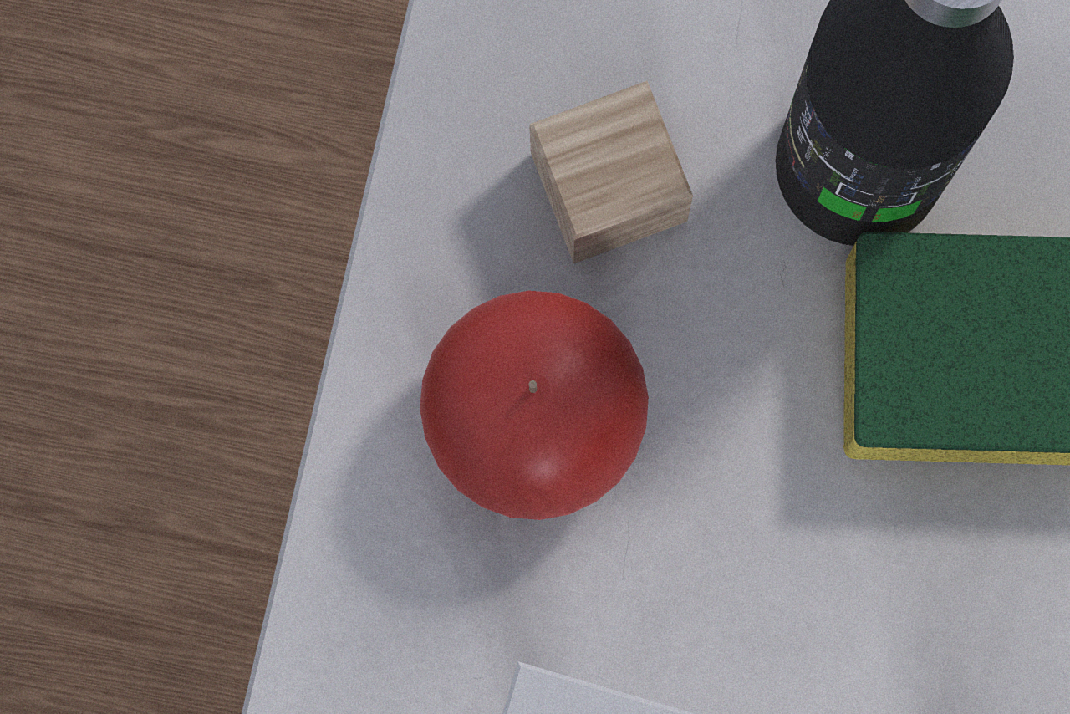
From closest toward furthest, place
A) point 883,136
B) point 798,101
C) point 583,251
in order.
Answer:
point 883,136, point 798,101, point 583,251

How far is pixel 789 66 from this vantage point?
2.947 ft

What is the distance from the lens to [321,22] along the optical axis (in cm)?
184.0

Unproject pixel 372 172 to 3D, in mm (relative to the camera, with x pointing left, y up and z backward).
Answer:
(58, 66, -894)

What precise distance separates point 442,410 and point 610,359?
5.7 cm

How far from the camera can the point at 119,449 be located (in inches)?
70.47

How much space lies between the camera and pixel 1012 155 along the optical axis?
0.89m

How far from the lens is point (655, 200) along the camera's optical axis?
84.7 centimetres

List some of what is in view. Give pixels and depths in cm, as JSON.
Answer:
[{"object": "block", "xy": [610, 171], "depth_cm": 84.9}]

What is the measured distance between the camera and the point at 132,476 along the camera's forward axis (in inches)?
70.34

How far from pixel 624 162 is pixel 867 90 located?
5.21 inches

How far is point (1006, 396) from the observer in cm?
83.9

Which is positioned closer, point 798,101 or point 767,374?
point 798,101

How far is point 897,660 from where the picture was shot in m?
0.86

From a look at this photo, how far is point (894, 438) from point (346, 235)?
101.6 cm

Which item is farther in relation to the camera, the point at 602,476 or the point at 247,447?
the point at 247,447

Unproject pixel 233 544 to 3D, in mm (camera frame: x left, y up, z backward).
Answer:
(213, -133, -1778)

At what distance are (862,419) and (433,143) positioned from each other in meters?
0.18
